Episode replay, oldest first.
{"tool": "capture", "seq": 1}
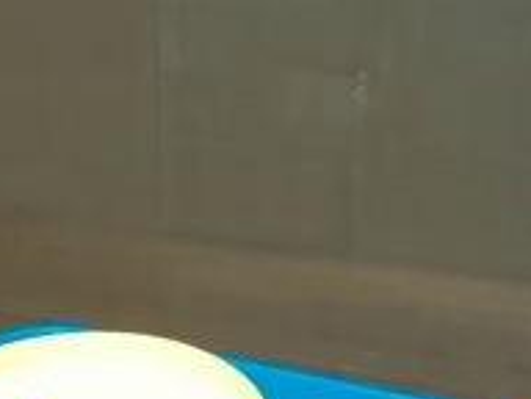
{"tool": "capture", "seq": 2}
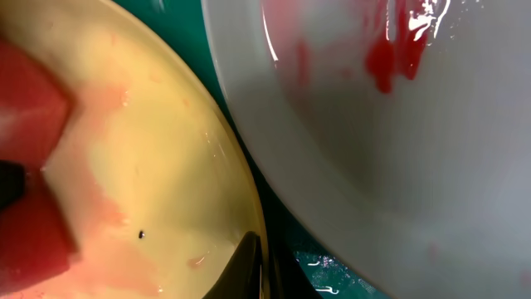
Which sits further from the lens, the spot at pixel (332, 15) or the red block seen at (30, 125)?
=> The red block seen at (30, 125).
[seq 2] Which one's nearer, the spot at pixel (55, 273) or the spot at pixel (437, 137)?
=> The spot at pixel (437, 137).
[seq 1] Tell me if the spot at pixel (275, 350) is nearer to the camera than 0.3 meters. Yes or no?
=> No.
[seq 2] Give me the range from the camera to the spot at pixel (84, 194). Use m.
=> 0.113 meters.
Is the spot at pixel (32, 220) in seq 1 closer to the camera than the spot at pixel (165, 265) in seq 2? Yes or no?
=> No.
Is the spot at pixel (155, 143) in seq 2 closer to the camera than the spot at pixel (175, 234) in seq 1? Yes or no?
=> Yes.
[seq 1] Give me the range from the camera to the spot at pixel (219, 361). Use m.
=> 0.452 meters.
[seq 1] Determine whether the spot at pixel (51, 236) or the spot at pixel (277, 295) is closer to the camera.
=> The spot at pixel (277, 295).
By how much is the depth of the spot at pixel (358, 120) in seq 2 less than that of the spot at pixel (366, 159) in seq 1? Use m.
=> 0.546 meters.
